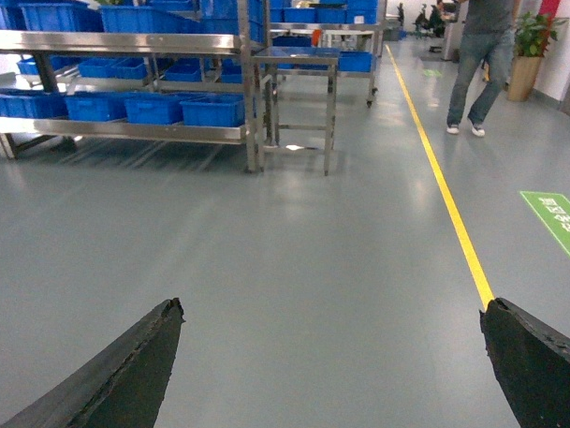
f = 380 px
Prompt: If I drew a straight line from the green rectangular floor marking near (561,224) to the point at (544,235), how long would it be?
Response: 0.7 ft

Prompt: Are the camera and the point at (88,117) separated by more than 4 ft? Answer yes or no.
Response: yes

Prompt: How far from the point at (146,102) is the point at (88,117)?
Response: 1.6 ft

